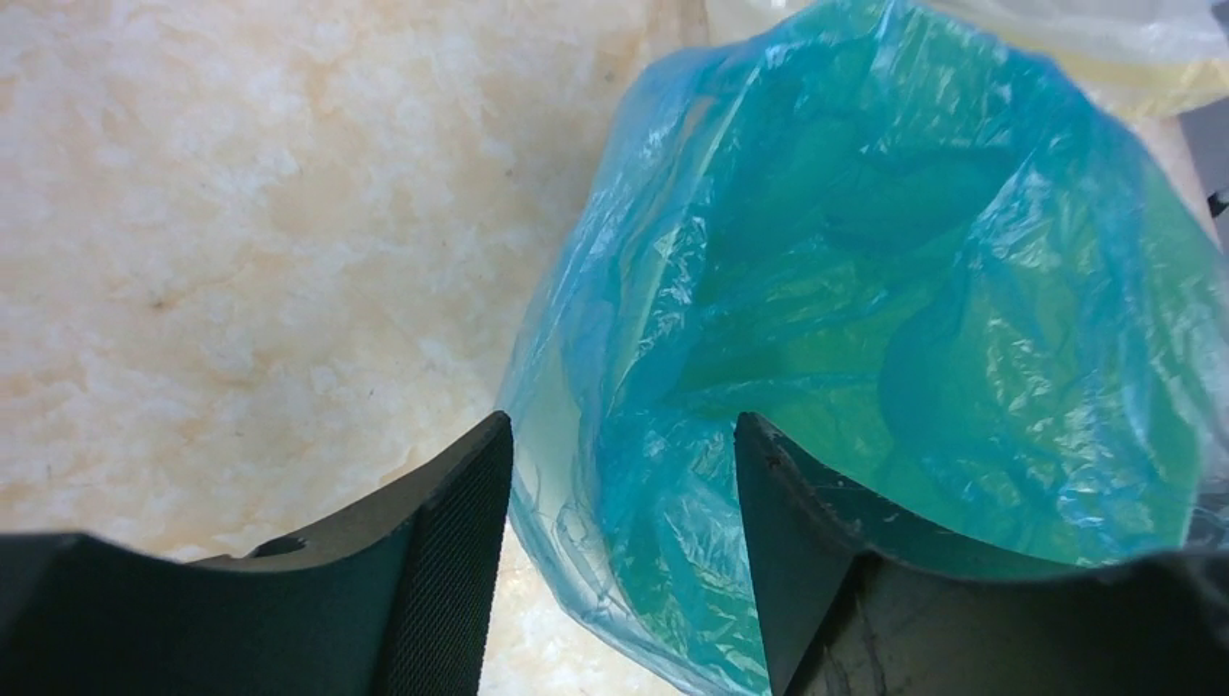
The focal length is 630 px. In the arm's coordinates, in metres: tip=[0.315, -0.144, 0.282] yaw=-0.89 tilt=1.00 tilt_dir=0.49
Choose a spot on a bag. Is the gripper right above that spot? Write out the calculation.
Bag: pixel (889, 257)
Where the gripper would land: (619, 428)
Error right in the image ≈ 0.168 m
Error up in the image ≈ 0.082 m
Image right, in the arm's axes = (cos(yaw), sin(yaw)) = (cos(-0.89), sin(-0.89)) = (0.629, -0.777)
Image up, in the arm's axes = (-sin(yaw), cos(yaw)) = (0.777, 0.629)
Move = error right · image right + error up · image up = 0.168 · (0.629, -0.777) + 0.082 · (0.777, 0.629) = (0.169, -0.079) m
New position = tip + move = (0.315, -0.144) + (0.169, -0.079) = (0.484, -0.223) m
Distance to move = √(0.169² + (-0.079)²) = 0.187 m
Lined up (within 0.02 m)? 0.187 ≥ 0.02, so no
